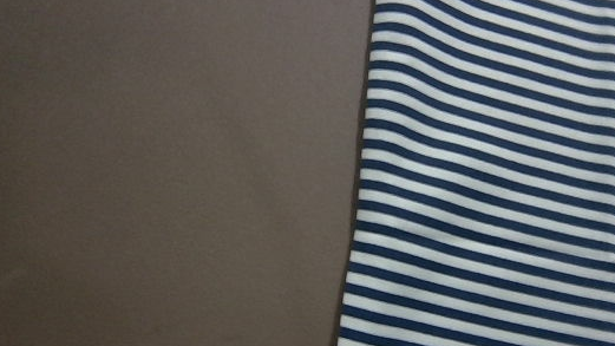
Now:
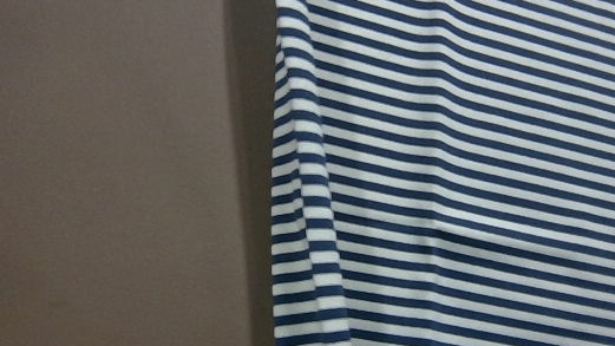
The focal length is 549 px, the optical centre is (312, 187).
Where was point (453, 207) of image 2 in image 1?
out of view
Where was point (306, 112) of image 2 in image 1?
[489, 137]
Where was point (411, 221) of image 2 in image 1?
[584, 252]
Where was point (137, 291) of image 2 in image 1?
[308, 325]
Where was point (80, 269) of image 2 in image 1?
[251, 302]
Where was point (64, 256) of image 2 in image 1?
[235, 288]
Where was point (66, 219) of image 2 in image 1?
[237, 248]
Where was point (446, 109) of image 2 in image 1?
out of view
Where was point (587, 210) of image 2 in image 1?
out of view
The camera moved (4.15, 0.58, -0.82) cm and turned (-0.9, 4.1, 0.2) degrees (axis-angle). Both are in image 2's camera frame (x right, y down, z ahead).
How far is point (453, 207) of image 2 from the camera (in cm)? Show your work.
Match in image 1: out of view, so can't triangulate
Depth by eye ≈ 20.0 cm
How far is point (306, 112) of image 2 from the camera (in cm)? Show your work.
Match in image 1: (489, 137)
Lens distortion: small
Corrected for the turn = (489, 137) rotated by (0.9, -4.1, -0.2) degrees = (447, 129)
Parallax in x = 447 - 306 = 141 px
Pixels from centre = 447 - 312 = 135 px
Depth = (focal length · move right - pixels from centre · move ahead) / parallax = (549 · 4.15 - 135 · (-0.82)) / 141 = (2278.35 - (-110.7)) / 141 = 2389.05 / 141 = 16.9 cm
